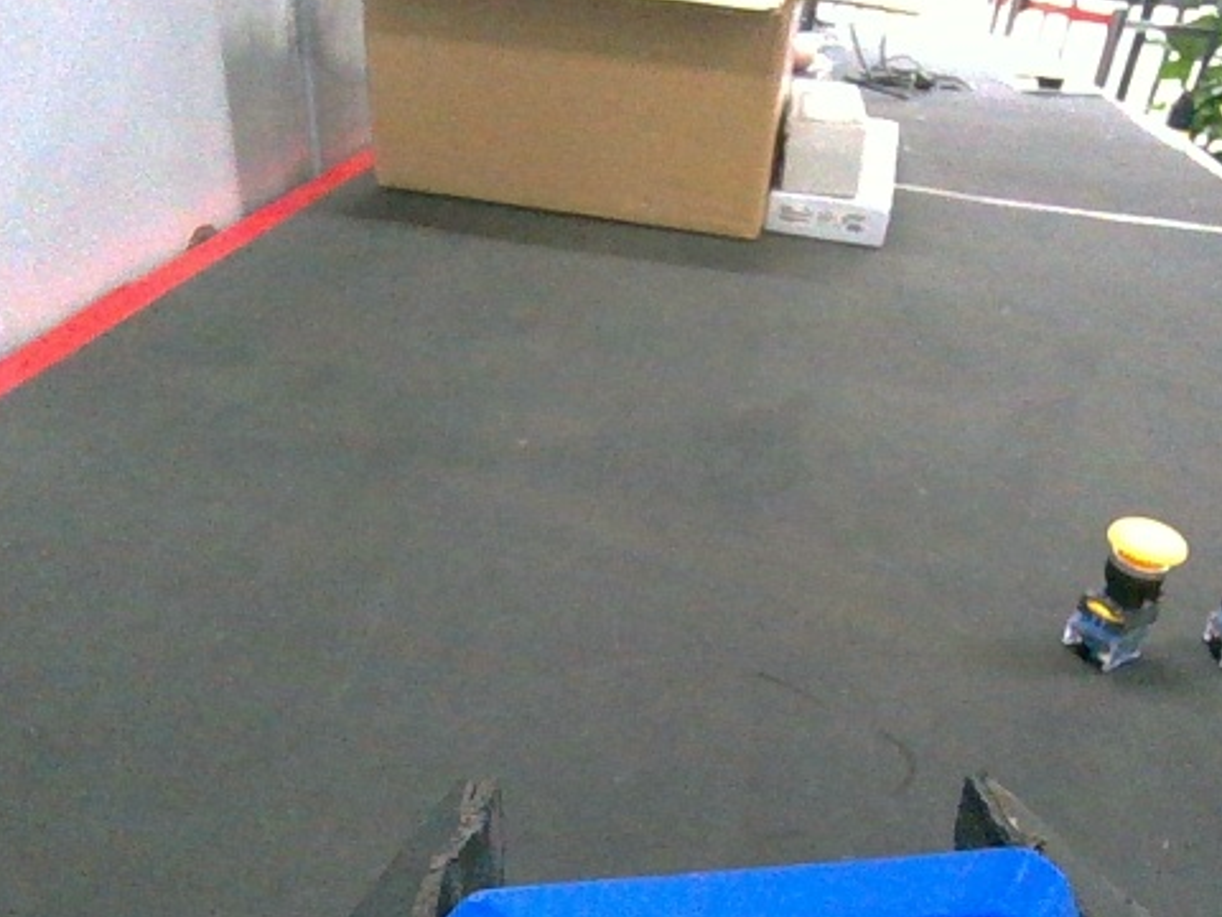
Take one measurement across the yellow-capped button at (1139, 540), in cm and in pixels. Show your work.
Physical size ~ 3.7 cm
Opposite edges: (1112, 527), (1180, 561)
Apparent size = sqrt((1180 - 1112)**2 + (561 - 527)**2) = 76 px
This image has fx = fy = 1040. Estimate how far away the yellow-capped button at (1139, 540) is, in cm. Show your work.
Depth = focal length * physical size / apparent size = 1040 * 3.7 / 76 = 50.6 cm
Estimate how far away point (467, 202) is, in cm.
120.0
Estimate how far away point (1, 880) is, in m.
0.41
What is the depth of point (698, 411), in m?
0.80
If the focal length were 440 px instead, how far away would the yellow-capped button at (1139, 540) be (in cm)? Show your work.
Depth = focal length * physical size / apparent size = 440 * 3.7 / 76 = 21.4 cm
